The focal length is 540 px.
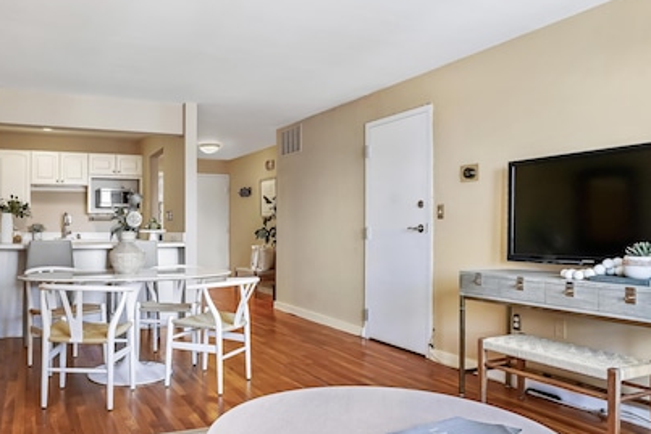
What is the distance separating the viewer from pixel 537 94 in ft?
12.1

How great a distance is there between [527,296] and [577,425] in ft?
2.34

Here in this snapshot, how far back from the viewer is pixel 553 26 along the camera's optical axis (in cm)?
360

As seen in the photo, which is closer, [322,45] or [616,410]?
[616,410]

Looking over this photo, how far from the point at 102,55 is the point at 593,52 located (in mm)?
3201

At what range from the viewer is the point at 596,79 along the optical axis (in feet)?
11.0

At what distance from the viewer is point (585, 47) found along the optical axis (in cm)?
343

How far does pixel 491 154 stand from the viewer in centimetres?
397

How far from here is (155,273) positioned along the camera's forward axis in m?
3.69

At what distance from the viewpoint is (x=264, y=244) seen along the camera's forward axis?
28.9 feet

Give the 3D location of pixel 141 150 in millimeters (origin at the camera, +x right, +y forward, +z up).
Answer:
(-2732, 7684, 978)

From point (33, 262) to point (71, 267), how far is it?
0.32 m

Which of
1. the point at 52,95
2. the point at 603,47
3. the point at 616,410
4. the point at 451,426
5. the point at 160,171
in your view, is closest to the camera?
the point at 451,426

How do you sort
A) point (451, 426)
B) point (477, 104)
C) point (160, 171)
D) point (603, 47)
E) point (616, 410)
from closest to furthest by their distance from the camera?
point (451, 426)
point (616, 410)
point (603, 47)
point (477, 104)
point (160, 171)

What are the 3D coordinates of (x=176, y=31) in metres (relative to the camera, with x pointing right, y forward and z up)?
(-0.97, 3.43, 1.20)

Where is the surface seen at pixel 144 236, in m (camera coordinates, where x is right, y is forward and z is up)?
(-1.99, 5.65, -0.21)

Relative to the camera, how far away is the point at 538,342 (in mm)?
3123

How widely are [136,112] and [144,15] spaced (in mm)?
2249

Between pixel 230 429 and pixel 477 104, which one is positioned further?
pixel 477 104

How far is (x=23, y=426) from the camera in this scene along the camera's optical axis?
100 inches

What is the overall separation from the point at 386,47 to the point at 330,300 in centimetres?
283

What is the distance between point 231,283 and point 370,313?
2186mm

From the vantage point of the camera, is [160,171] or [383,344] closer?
[383,344]
